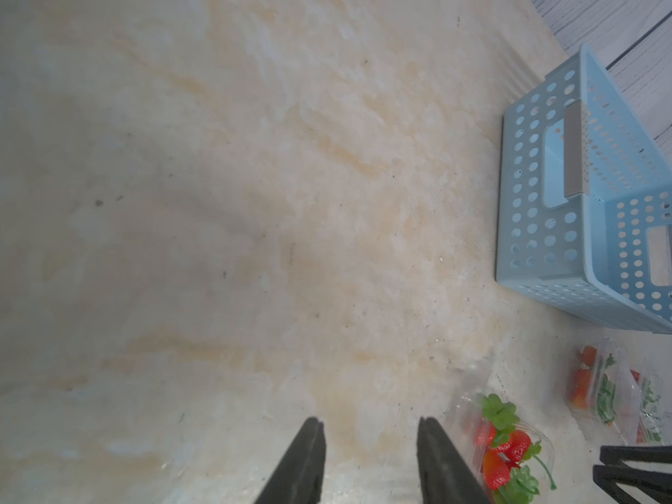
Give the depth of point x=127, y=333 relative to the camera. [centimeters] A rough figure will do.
13
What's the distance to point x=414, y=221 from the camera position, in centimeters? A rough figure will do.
22
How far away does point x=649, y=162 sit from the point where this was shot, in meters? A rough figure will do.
0.33
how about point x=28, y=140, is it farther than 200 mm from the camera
Nope
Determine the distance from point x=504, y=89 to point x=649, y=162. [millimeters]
214
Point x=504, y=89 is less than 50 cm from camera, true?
Yep
